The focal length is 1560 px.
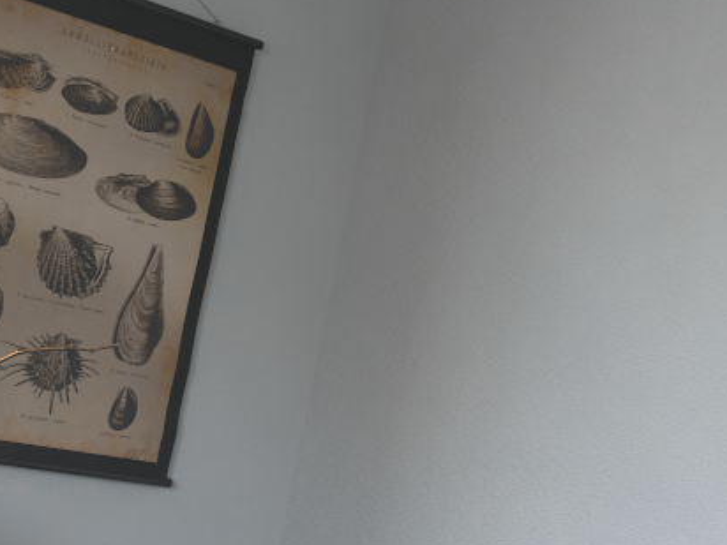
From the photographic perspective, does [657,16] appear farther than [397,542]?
No

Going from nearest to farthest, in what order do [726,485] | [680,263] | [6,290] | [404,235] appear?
[726,485], [680,263], [6,290], [404,235]

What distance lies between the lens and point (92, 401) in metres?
3.72

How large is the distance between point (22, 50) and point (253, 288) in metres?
0.86

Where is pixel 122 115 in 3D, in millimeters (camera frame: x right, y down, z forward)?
(-568, -370, 3714)

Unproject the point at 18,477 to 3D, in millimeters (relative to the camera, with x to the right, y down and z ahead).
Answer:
(-804, 478, 3650)

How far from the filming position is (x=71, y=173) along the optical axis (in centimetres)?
364

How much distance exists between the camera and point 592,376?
11.0ft

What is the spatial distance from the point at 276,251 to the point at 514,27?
839 millimetres

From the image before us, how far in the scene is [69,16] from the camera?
361 cm

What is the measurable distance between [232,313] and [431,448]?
25.4 inches

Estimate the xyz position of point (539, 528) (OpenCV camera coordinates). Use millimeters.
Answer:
(382, 556, 3380)

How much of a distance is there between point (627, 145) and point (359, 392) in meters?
1.00

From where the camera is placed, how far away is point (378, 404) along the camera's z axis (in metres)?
3.90

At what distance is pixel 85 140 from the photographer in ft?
12.0

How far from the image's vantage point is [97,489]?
3775 millimetres

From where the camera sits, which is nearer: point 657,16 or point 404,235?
point 657,16

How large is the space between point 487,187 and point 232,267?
696 mm

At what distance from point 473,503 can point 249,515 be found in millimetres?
740

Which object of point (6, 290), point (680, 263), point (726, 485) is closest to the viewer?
point (726, 485)

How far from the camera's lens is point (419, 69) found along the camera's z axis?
4050 mm

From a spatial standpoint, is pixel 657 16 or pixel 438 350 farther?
pixel 438 350

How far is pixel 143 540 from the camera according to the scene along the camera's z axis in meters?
3.86
